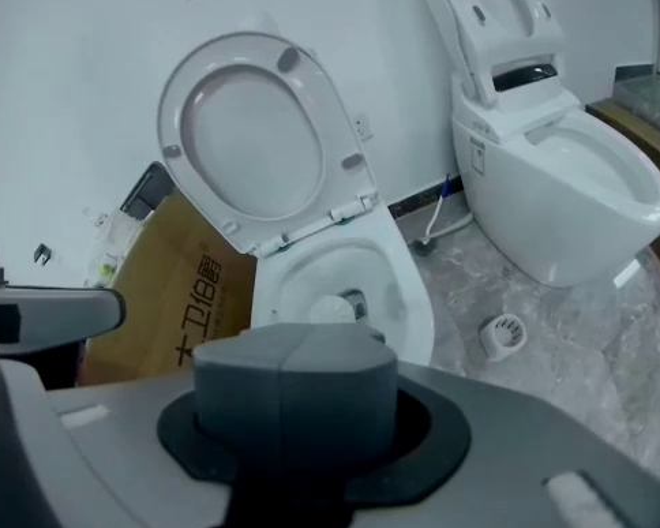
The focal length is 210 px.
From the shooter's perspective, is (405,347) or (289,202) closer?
(405,347)

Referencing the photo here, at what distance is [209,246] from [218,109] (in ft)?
1.439

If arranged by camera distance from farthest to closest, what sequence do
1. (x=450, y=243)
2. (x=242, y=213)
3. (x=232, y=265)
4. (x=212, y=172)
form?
(x=450, y=243), (x=232, y=265), (x=242, y=213), (x=212, y=172)

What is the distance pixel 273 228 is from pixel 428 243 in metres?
0.573

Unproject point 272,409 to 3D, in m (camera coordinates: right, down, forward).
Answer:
(-0.017, 0.046, 0.055)

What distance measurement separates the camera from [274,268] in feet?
1.609

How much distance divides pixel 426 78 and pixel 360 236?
56.3 centimetres

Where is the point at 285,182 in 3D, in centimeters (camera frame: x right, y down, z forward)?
(-8.6, -16.1, 38.0)

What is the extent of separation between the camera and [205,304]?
1.674 ft

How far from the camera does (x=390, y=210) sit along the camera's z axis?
863 mm

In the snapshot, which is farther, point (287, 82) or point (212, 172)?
point (212, 172)

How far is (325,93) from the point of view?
10.33 inches

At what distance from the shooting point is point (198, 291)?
1.657 feet

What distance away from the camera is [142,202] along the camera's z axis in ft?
1.481

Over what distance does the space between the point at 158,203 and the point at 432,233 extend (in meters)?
0.922

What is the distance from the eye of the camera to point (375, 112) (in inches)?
21.62

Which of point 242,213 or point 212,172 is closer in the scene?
point 212,172

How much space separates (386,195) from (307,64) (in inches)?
24.75

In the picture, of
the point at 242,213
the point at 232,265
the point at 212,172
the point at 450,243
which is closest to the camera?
the point at 212,172

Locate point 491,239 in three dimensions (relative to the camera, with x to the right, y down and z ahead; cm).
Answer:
(58.2, -8.3, 64.2)

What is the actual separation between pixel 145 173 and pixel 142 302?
1.254 ft

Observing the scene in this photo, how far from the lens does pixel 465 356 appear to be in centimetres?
52.2

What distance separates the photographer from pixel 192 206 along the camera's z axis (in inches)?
22.49
